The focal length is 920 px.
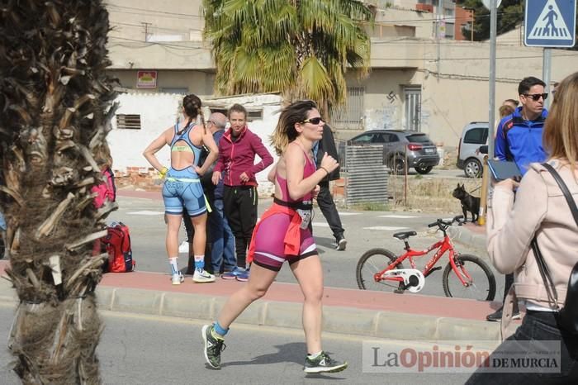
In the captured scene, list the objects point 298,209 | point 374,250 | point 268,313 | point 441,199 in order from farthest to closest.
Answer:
point 441,199 > point 374,250 > point 268,313 > point 298,209

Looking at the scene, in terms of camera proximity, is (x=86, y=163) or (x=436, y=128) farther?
(x=436, y=128)

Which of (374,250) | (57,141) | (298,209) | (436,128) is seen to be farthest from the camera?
(436,128)

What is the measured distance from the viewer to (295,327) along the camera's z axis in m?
8.13

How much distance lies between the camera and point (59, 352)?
368 cm

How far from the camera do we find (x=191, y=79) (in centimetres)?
4194

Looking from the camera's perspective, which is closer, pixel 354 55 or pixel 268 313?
pixel 268 313

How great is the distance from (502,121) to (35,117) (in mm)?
5129

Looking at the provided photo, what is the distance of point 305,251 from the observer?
6.45 metres

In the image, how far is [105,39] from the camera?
3.76 metres

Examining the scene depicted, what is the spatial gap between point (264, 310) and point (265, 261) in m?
1.95

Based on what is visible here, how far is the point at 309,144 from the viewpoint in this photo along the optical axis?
6.63 meters

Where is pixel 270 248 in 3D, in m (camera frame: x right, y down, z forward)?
(-0.13, 0.39, 6.40)

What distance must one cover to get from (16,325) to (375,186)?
18134mm

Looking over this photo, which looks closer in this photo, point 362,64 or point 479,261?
point 479,261

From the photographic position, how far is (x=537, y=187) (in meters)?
3.37

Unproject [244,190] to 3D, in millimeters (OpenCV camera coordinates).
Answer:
(-487, -23, 10094)

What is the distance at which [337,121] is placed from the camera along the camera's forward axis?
42219 millimetres

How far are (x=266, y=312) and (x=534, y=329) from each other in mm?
5030

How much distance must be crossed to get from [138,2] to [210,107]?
1069 inches

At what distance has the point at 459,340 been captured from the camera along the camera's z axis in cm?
744

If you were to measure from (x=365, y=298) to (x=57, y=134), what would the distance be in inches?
218

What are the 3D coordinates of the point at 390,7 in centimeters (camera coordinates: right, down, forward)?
(550, -999, 4938)
